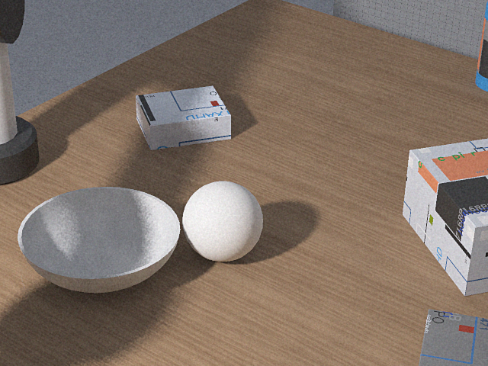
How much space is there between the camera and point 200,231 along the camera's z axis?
2.835 ft

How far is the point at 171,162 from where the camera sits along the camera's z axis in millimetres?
1035

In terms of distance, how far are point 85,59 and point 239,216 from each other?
2245 millimetres

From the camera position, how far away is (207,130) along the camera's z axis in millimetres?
1059

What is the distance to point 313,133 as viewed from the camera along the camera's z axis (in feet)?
3.565

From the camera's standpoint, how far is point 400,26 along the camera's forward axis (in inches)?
59.97

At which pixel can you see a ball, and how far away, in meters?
(223, 221), 0.858 meters

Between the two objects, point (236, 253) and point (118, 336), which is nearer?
point (118, 336)

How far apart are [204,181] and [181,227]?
7.9 centimetres

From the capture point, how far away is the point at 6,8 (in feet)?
3.023

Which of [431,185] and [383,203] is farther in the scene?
[383,203]

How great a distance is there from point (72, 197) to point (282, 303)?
20.6 centimetres

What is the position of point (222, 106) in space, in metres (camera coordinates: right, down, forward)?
(-0.022, -0.076, 1.072)

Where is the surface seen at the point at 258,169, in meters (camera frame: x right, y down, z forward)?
(0.014, -0.013, 1.026)

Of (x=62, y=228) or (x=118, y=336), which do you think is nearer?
(x=118, y=336)

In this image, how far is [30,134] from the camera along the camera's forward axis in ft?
3.302

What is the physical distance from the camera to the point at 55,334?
81.9 cm

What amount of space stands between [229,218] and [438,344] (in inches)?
7.68
